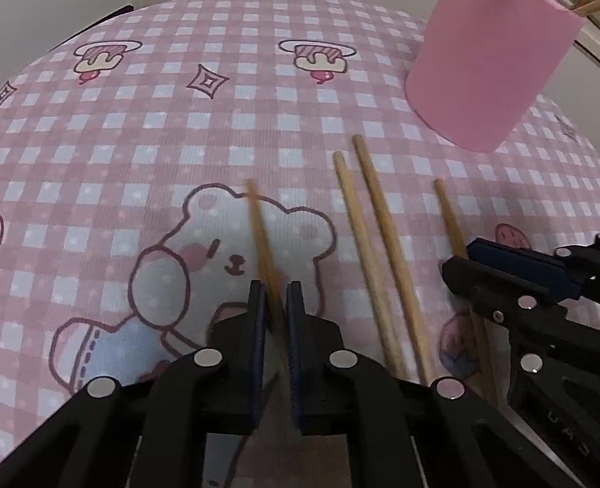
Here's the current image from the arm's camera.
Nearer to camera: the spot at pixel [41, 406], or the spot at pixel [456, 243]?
The spot at pixel [41, 406]
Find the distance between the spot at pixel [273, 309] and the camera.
0.131 metres
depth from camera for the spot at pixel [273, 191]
0.155 metres
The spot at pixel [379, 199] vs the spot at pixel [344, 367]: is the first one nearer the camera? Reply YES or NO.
NO
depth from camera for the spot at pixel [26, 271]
0.117 metres
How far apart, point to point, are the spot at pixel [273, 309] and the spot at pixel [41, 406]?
0.103 metres
